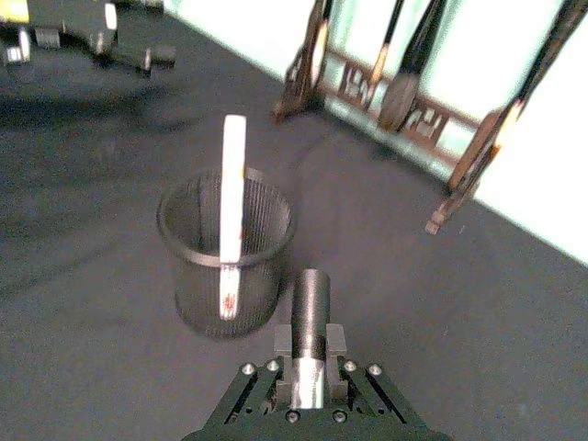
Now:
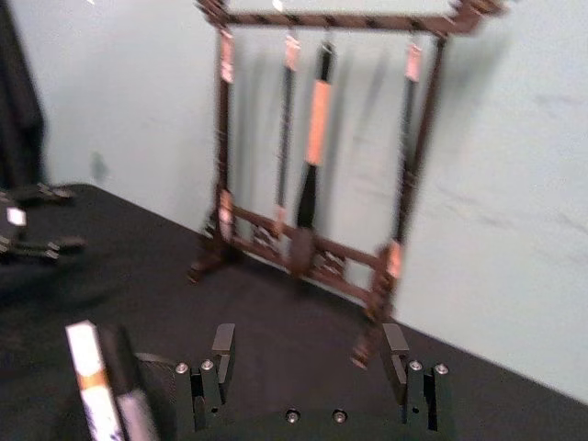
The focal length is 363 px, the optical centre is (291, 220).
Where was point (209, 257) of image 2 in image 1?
[290, 101]
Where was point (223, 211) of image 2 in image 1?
[317, 48]
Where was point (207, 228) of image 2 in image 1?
[292, 68]
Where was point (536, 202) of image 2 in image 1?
out of view
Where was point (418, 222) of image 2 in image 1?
[544, 89]
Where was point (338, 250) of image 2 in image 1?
[441, 108]
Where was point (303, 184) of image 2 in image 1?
[423, 20]
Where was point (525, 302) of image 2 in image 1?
out of view
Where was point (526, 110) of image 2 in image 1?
out of view
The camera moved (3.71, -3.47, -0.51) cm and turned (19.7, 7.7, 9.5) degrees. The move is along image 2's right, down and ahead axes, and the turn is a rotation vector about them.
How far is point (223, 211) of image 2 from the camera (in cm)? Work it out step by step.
Match in image 1: (317, 48)
Lens distortion: small
Corrected for the turn = (317, 48) rotated by (-19.7, -7.7, -9.5) degrees = (251, 186)
Parallax in x = 251 - 223 = 28 px
Pixels from centre = 251 - 291 = -40 px
Depth = (focal length * move right - pixels from centre * move ahead) / parallax = (363 * 3.71 - (-40) * (-0.51)) / 28 = (1346.73 - 20.4) / 28 = 1326.33 / 28 = 47.4 cm
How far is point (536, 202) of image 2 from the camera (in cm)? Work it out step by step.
Match in image 1: out of view, so can't triangulate
Estimated depth: about 33.6 cm
